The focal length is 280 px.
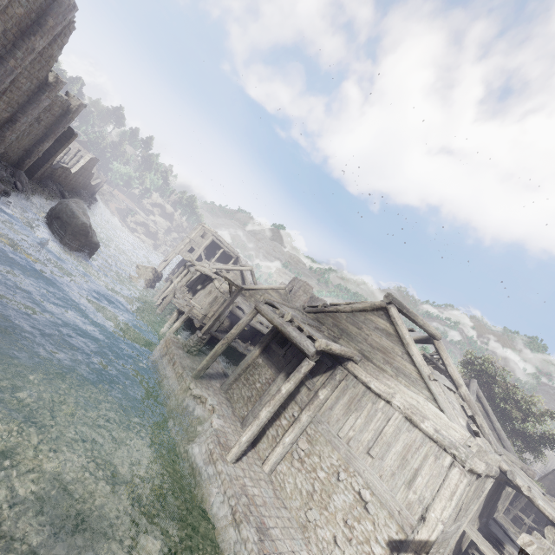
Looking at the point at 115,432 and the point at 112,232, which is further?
the point at 112,232

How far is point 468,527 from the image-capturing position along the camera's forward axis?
35.8 feet

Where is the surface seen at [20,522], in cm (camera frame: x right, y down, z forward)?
(-505, 481, 545)

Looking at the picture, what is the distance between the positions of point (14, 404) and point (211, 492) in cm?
615

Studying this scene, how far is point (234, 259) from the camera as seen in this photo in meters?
41.8

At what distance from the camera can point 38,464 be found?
665cm

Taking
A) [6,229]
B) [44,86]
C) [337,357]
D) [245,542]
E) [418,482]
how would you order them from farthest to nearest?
[44,86] > [6,229] > [337,357] > [418,482] > [245,542]

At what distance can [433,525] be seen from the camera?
24.6 ft

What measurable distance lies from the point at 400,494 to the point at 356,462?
149 centimetres

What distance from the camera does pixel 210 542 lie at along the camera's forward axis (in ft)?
25.7

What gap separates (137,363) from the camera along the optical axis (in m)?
14.1

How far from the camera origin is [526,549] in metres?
4.41

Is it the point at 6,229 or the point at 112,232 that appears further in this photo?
the point at 112,232

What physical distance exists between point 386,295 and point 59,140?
3811 centimetres

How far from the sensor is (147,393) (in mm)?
12398

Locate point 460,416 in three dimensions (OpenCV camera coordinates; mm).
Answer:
(6078, 4612, 9195)

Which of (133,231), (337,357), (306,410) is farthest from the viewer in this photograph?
(133,231)

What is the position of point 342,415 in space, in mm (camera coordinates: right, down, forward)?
(2498, 5276, 10586)

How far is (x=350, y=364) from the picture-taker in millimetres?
11477

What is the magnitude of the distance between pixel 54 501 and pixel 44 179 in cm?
4061

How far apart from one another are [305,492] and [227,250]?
34460 millimetres

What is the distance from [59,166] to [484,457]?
47.4 meters

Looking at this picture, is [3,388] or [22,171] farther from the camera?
[22,171]
